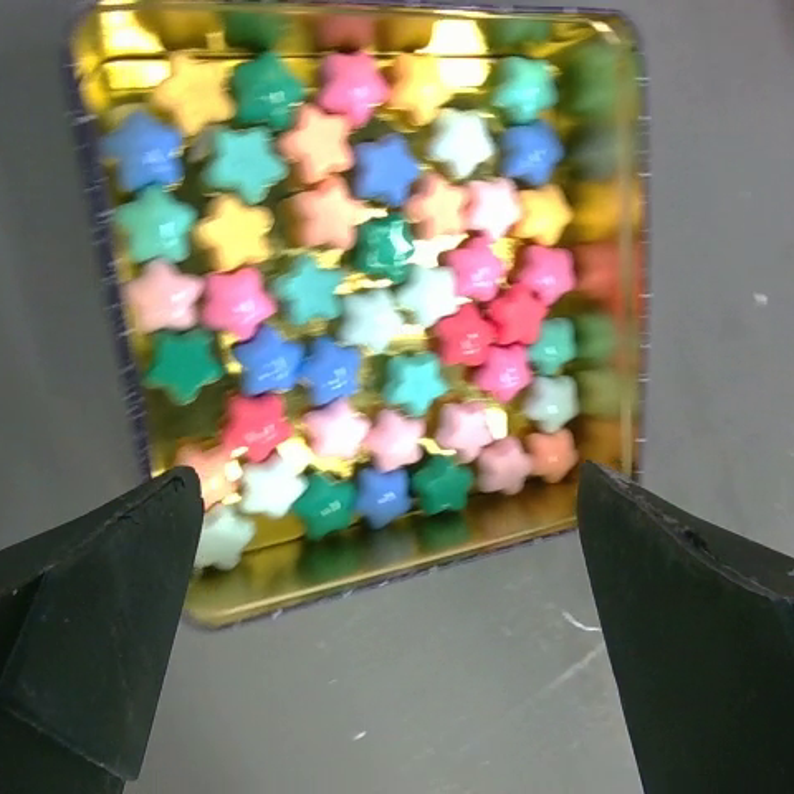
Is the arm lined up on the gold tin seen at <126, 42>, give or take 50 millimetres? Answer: no
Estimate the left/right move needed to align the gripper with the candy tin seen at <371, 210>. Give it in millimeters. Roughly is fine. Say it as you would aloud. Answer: left: six millimetres
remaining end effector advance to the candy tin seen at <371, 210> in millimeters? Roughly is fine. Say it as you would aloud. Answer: one hundred ten millimetres
